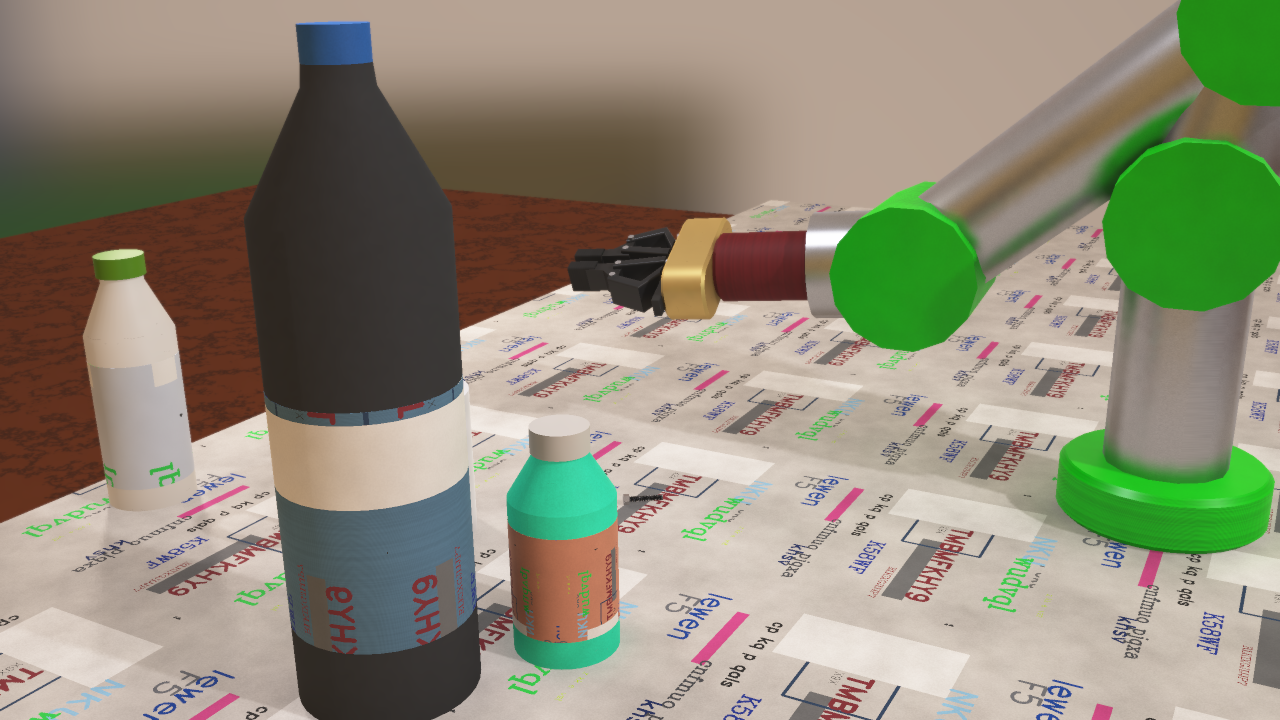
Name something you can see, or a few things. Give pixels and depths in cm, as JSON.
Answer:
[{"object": "bolt", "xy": [640, 498], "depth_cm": 79.0}]

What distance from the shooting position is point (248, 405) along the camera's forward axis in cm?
318.6

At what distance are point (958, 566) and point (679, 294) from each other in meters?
0.258

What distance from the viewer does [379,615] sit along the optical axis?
542 mm

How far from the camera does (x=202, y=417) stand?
3.105 metres

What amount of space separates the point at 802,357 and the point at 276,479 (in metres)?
0.619

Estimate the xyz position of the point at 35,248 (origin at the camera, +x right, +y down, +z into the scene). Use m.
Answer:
(-2.505, -0.462, 5.061)

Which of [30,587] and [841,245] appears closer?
[30,587]

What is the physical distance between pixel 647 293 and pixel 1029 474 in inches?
11.31

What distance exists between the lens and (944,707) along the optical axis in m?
0.570

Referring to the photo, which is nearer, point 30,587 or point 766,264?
point 30,587

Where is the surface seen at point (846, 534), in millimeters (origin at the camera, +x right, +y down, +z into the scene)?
(126, 106, 744)

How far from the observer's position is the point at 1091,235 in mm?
1539

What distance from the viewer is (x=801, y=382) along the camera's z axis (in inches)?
39.98

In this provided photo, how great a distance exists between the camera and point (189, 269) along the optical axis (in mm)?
4660

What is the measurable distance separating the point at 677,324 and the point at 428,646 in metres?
0.664

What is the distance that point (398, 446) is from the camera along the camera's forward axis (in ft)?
1.712

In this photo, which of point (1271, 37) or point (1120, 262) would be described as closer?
point (1271, 37)
